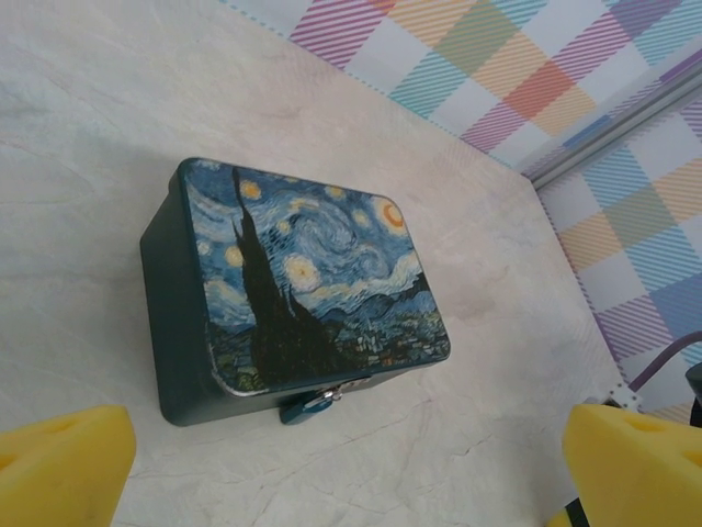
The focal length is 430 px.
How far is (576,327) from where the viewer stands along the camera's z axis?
0.651m

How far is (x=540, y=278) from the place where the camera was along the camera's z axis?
2.141 ft

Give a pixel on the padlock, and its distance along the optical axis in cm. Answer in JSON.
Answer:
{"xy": [307, 407], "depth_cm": 25.7}

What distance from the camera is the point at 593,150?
0.813 m

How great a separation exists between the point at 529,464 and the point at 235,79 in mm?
466

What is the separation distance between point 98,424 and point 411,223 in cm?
43.3

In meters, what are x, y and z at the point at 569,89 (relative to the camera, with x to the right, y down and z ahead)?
(0.372, -0.290, 0.705)

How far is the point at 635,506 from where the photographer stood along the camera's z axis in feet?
0.237

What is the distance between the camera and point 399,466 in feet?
1.030

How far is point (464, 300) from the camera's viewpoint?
0.481 metres

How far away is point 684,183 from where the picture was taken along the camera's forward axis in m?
0.714

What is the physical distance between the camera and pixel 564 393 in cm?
52.7

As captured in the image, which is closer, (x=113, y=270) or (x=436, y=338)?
(x=113, y=270)

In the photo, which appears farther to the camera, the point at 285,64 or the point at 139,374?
the point at 285,64

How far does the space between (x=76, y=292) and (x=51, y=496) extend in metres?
0.191

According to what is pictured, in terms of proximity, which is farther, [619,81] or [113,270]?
[619,81]

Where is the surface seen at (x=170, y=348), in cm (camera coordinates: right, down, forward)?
(-8.8, 4.2, 21.8)

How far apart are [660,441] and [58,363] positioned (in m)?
0.240
